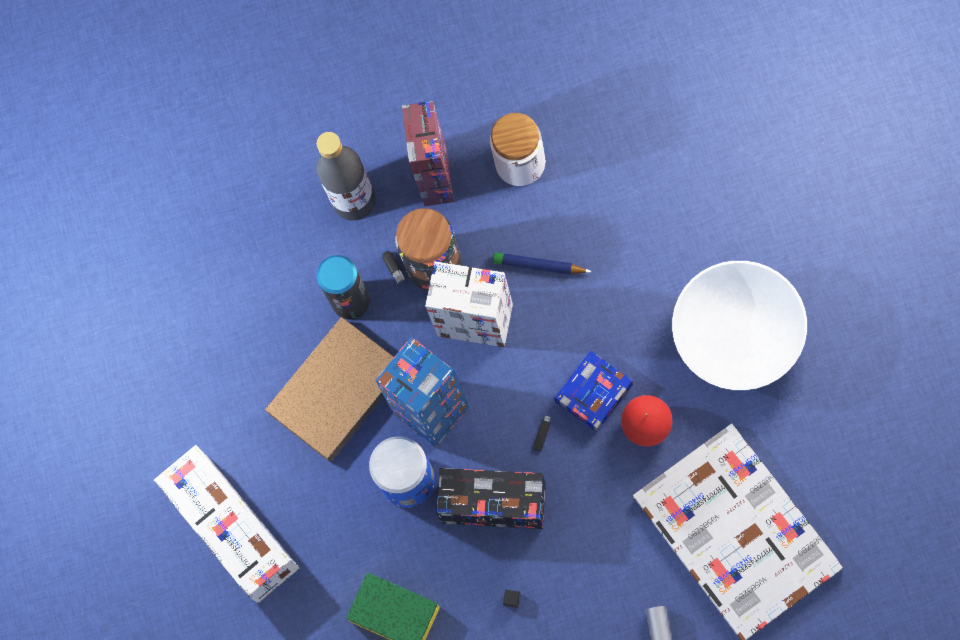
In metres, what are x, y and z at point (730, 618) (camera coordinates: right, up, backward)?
(0.321, -0.382, -2.781)

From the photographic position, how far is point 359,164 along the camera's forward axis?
2848 millimetres

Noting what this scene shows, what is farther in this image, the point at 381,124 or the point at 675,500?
the point at 381,124

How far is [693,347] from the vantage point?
2.875 m

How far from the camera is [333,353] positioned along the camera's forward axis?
2.906 metres

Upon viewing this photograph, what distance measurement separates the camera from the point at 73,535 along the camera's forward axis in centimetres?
289.9

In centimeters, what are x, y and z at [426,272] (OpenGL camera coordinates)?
(-7.0, 6.2, -285.1)

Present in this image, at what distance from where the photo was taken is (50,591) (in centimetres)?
288.1

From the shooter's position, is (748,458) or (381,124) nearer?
(748,458)

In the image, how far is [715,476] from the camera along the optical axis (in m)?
2.831

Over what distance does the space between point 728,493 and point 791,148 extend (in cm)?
48.8

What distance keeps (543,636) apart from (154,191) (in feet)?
2.693

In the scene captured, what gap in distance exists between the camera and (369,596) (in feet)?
9.217

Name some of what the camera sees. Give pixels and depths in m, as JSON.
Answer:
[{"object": "block", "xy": [511, 598], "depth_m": 2.807}, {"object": "box", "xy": [427, 153], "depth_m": 2.802}]

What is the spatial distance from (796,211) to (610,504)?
1.550 feet

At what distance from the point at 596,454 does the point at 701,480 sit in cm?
14.3

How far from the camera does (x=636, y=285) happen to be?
2923mm
